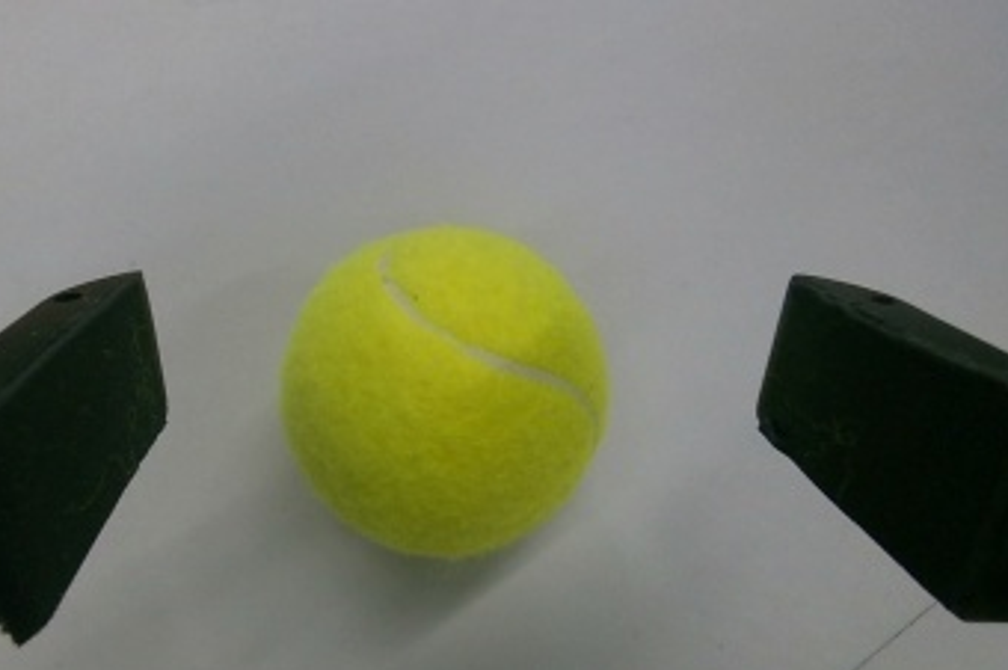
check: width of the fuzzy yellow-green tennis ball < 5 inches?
Yes.
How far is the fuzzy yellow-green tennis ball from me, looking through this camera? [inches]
Roughly 4 inches from the viewpoint.
